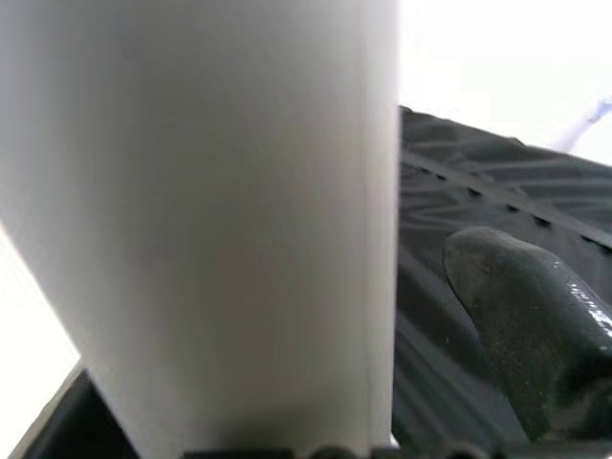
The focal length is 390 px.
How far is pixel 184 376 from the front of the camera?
5.5cm

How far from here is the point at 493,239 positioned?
0.083 meters

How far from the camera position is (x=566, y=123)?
0.869 metres

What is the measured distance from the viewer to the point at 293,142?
0.050 metres

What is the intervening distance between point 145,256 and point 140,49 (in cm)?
2.4

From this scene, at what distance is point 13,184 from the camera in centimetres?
4.9

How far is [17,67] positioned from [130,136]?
14 mm

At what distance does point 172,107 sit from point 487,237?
0.235ft

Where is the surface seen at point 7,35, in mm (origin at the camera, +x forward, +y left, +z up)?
(40, 32, 20)

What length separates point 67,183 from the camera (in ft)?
0.149

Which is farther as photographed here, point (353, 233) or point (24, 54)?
point (353, 233)

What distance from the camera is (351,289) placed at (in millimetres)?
63

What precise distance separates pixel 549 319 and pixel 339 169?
0.041 m

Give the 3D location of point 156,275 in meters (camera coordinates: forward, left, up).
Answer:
(0.049, 0.019, -0.007)

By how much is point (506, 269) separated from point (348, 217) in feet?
0.114

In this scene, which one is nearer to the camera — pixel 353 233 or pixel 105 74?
pixel 105 74

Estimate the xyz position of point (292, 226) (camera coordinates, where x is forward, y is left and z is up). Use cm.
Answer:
(5.3, 0.2, 0.0)

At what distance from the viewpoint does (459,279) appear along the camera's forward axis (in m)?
0.084

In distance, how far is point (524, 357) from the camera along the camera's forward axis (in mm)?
63
